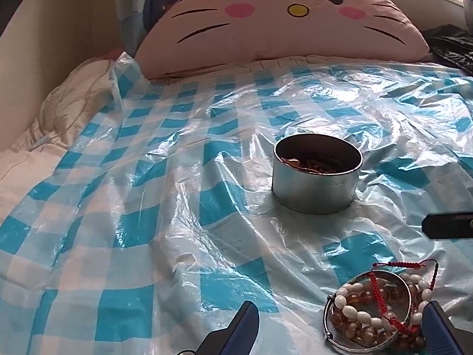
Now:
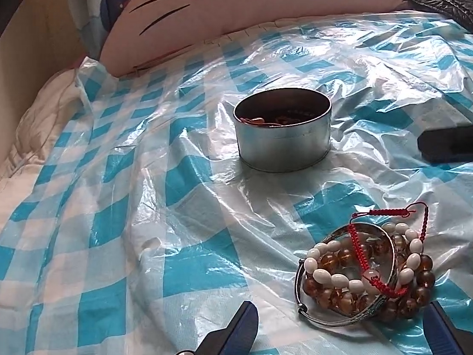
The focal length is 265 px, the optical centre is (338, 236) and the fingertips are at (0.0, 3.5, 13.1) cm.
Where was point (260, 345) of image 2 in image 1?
out of view
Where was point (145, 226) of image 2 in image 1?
[179, 240]
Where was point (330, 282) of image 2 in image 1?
[356, 317]
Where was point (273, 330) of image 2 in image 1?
[305, 351]
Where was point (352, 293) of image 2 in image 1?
[373, 328]
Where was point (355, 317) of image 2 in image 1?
[376, 347]
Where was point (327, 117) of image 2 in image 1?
[357, 170]
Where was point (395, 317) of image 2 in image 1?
[405, 351]
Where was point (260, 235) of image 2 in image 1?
[291, 269]
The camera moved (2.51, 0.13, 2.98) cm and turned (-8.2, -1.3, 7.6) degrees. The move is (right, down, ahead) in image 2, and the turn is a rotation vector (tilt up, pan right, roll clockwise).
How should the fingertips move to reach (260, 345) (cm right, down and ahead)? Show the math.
Same point in image 1: out of view, so can't triangulate
Estimated depth ≈ 11.3 cm
Right of the camera ≈ -3.7 cm
Down from the camera ≈ 5.1 cm
Offset = (right, down, depth) - fingertips = (-3.7, 5.1, 11.3) - (0.0, 3.5, 13.1) = (-3.7, 1.6, -1.8) cm
Between the fingers? maybe
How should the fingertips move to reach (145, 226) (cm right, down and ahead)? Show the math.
Same point in image 1: (179, 240)
Lens distortion: too large to triangulate
Estimated depth ≈ 18.2 cm
Right of the camera ≈ -16.6 cm
Down from the camera ≈ -0.9 cm
Offset = (right, down, depth) - fingertips = (-16.6, -0.9, 18.2) - (0.0, 3.5, 13.1) = (-16.6, -4.4, 5.1) cm
Between the fingers? no
